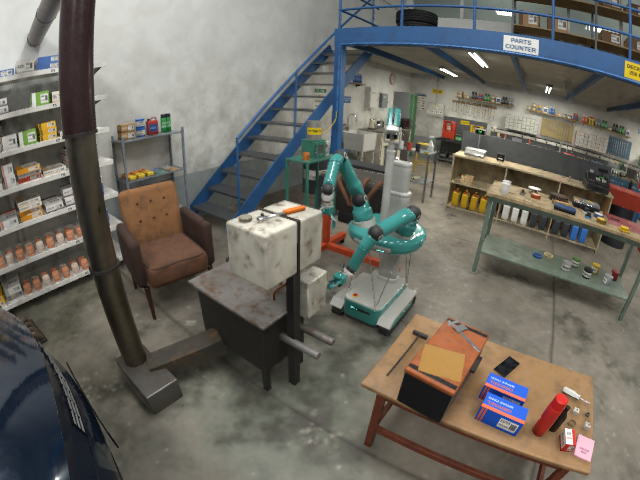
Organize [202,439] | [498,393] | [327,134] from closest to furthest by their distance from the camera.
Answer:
[498,393], [202,439], [327,134]

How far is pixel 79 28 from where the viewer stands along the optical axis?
2.993ft

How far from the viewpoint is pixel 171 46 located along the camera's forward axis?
3.093m

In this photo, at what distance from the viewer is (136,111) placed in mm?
3056

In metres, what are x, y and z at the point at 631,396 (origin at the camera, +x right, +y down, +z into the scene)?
(2.271, 1.141, 1.471)

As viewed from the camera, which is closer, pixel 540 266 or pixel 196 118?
pixel 540 266

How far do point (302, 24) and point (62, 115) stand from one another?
469.4cm

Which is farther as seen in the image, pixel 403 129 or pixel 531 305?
pixel 403 129

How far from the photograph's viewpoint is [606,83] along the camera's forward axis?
10.155 feet

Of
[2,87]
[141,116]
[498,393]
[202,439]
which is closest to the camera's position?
[498,393]

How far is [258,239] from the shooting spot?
1.268 metres

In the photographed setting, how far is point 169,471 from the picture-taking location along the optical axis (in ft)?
4.045

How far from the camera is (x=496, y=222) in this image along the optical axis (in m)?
4.491

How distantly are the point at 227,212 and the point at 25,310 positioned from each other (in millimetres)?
2522

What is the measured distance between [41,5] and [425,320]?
3.022 metres

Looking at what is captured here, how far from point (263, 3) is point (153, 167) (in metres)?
2.788

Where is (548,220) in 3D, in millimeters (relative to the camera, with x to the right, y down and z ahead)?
(3468, -296, 4232)

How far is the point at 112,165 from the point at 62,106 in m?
2.312

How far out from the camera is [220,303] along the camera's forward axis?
167.3 cm

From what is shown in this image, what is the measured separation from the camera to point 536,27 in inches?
154.57

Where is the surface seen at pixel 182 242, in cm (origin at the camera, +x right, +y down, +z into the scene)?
(-110.9, 2.0, 253.2)

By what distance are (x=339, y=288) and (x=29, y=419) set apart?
2.465 m

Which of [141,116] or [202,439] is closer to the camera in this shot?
[202,439]
